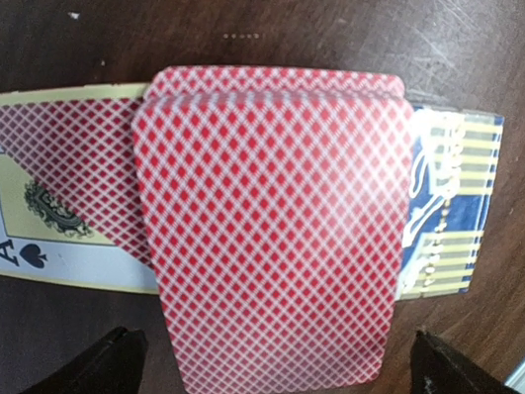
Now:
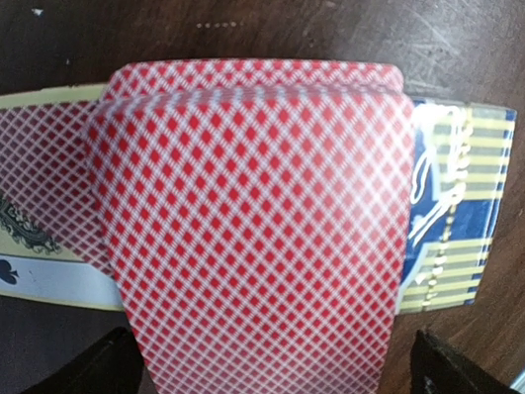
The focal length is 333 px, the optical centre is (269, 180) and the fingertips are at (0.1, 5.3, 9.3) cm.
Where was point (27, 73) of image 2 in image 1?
[63, 71]
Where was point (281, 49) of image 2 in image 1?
[298, 59]
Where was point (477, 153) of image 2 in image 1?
[468, 153]
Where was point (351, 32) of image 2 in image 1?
[359, 45]
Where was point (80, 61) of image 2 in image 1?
[115, 63]
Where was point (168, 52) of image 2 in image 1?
[198, 58]
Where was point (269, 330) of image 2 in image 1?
[279, 313]
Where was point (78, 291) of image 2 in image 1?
[106, 274]
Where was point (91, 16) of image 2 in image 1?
[126, 22]
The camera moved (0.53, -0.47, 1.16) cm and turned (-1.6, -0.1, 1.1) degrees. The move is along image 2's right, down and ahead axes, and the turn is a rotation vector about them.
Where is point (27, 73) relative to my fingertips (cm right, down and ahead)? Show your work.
Match in image 1: (63, 71)
Lens distortion: too large to triangulate
Estimated depth ~ 8.3 cm
Right of the camera ~ -7.8 cm
Down from the camera ~ -3.4 cm
Offset = (right, down, depth) - fingertips = (-7.8, -3.4, 8.3) - (0.1, 5.3, 9.3) = (-7.9, -8.7, -1.0) cm
Between the fingers? no
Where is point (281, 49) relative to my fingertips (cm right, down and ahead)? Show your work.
Match in image 1: (298, 59)
Lens distortion: too large to triangulate
Estimated depth ~ 8.7 cm
Right of the camera ~ 0.3 cm
Down from the camera ~ -3.6 cm
Offset = (right, down, depth) - fingertips = (0.3, -3.6, 8.7) - (0.1, 5.3, 9.3) = (0.2, -8.9, -0.6) cm
Between the fingers? no
